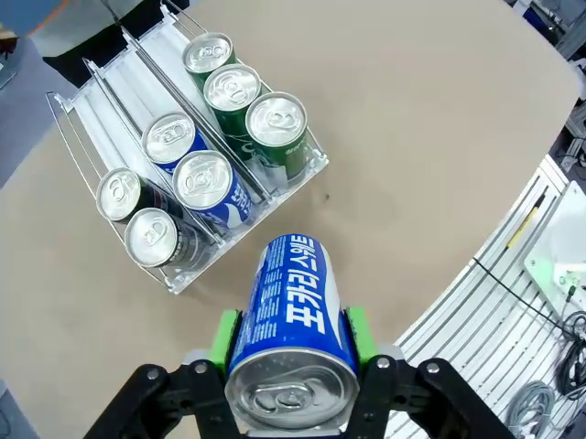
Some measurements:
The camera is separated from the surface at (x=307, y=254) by 17.4 cm.
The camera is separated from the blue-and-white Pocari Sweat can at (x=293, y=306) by 12.5 cm.
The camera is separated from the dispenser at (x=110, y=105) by 42.9 cm.
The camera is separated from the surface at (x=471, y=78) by 42.6 cm.
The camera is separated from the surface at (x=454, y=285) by 50.3 cm.
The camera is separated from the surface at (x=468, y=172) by 40.1 cm.
